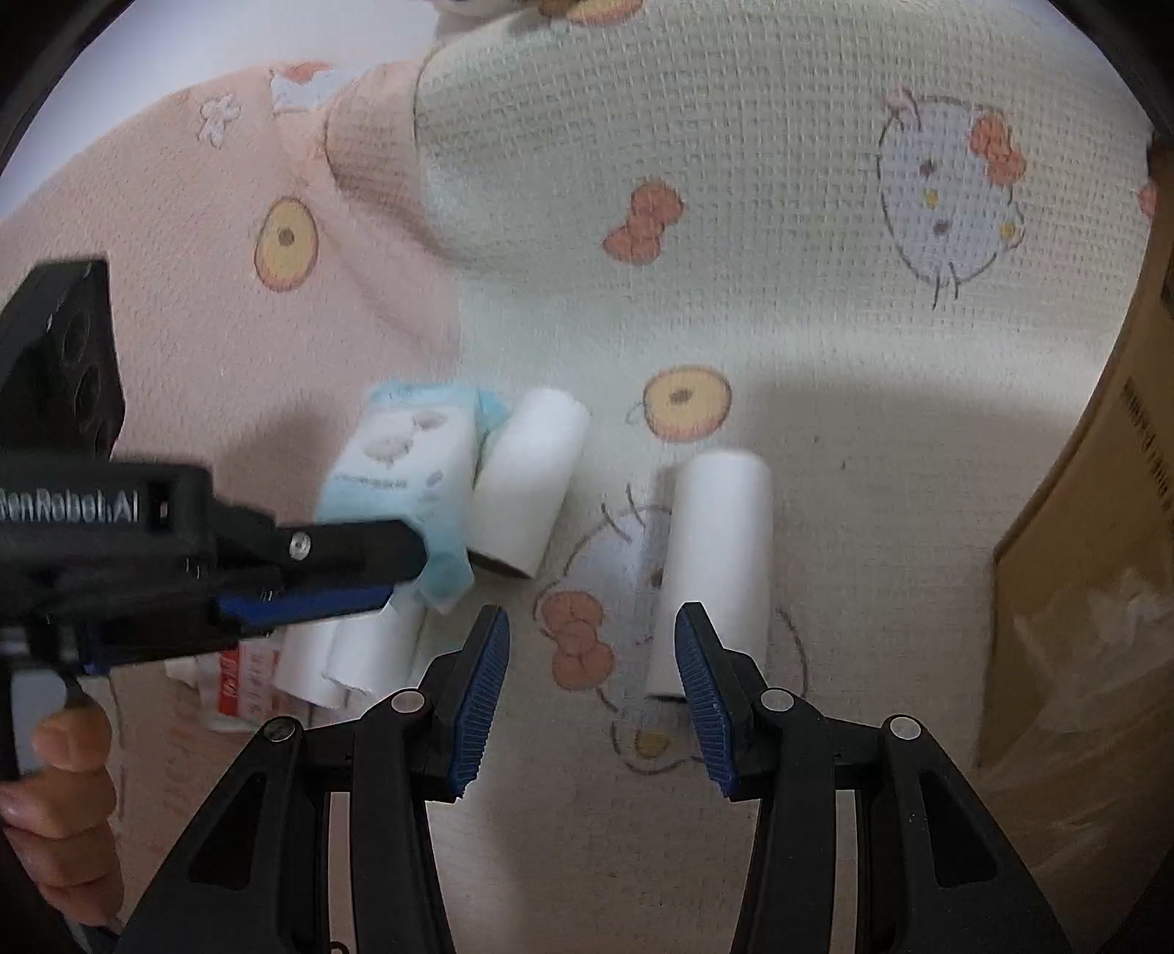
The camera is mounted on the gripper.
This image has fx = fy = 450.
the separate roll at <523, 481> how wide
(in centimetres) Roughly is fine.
~4 centimetres.

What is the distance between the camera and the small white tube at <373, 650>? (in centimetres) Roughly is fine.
~20 centimetres.

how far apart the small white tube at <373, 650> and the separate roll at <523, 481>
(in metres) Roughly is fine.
~0.11 metres.

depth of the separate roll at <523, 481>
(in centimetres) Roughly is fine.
~22 centimetres.

